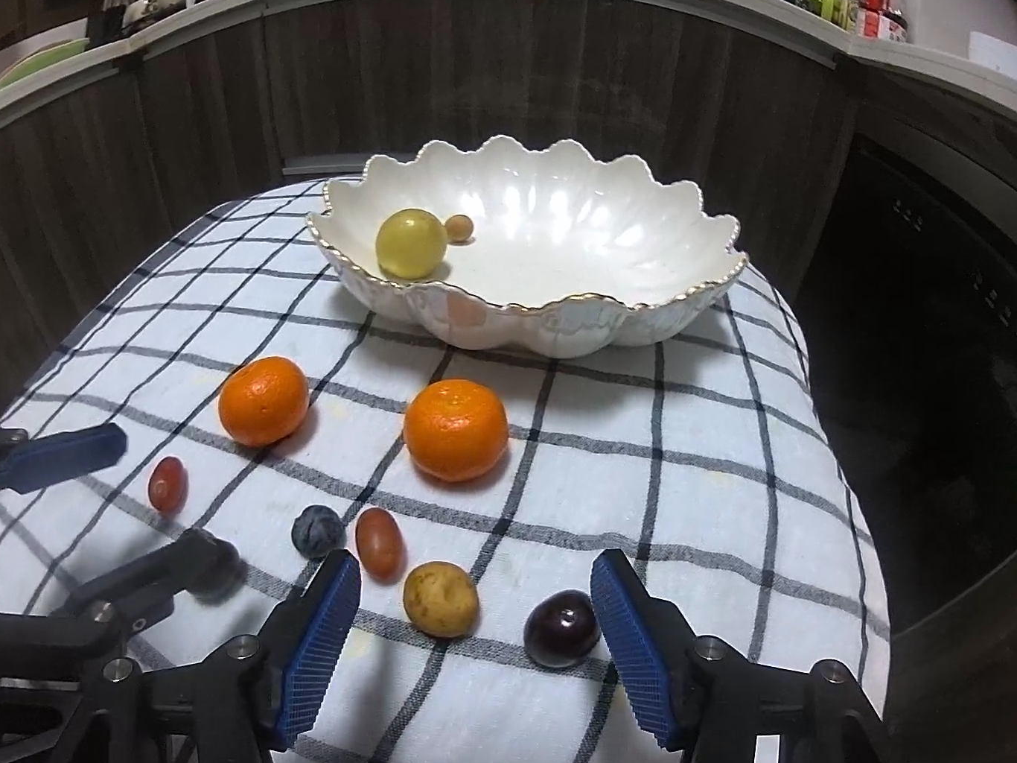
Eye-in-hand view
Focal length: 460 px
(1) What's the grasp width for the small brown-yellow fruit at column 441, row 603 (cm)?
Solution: 2.5cm.
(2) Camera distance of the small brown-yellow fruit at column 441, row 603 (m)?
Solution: 0.143m.
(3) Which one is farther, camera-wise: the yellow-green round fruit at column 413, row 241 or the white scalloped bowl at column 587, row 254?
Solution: The white scalloped bowl.
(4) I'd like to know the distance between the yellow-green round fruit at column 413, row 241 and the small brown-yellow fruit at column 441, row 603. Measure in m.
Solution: 0.221m.
